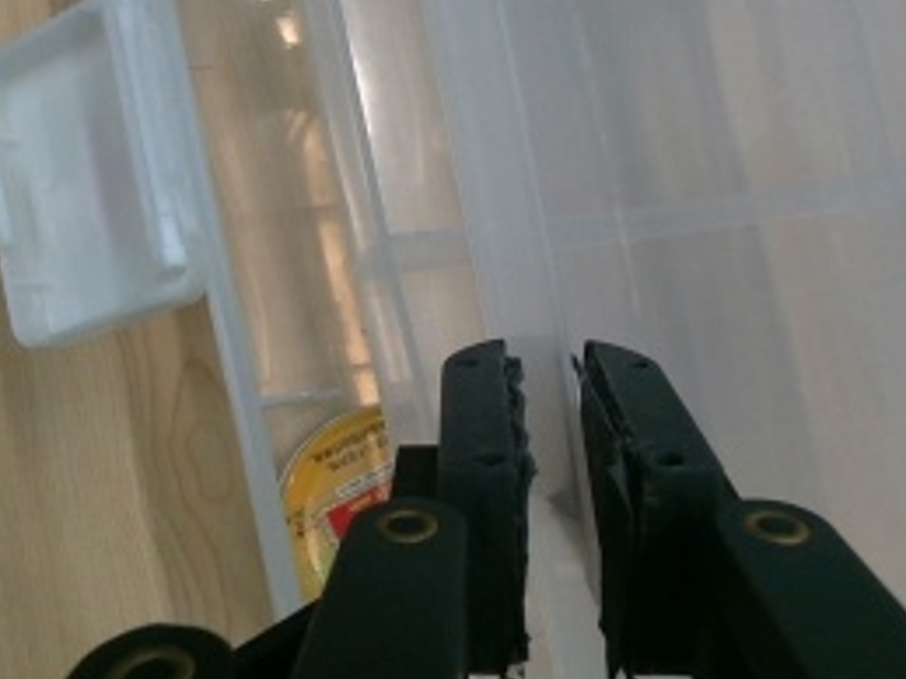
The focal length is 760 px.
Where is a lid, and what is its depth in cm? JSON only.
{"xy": [78, 110], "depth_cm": 16.9}
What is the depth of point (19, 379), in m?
0.218
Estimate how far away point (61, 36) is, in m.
0.165
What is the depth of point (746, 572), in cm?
6.6
